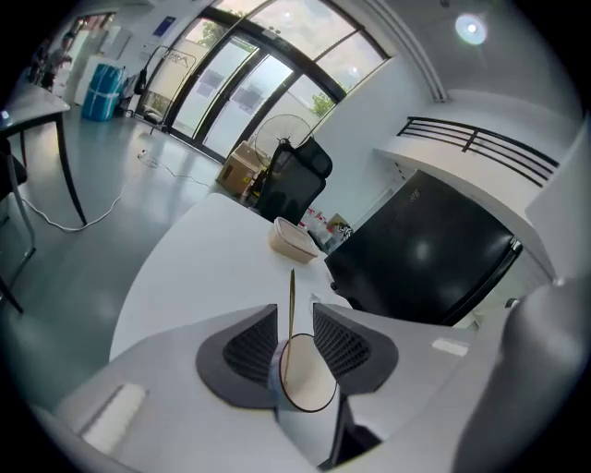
Query: Pixel 331,239 farther than pixel 246,146 by, in feet?
Result: 3.2 ft
Query: Which is the more faraway one, pixel 377,201 or pixel 234,130?
Result: pixel 377,201
Query: Along the viewing direction, how far away is pixel 353,123, in feet?
Result: 7.0 ft
Query: Tell me the distance from the camera to pixel 325,144. Measure in feet.
Result: 7.7 ft
Query: How far do you reckon pixel 353,123 is from pixel 246,146, in feet?
Result: 6.7 ft
Query: How far from the camera would you say pixel 257,127 is, in feet?
Result: 7.2 ft
Query: how far pixel 331,239 from pixel 234,130
Measure in feet.
Result: 9.8 ft
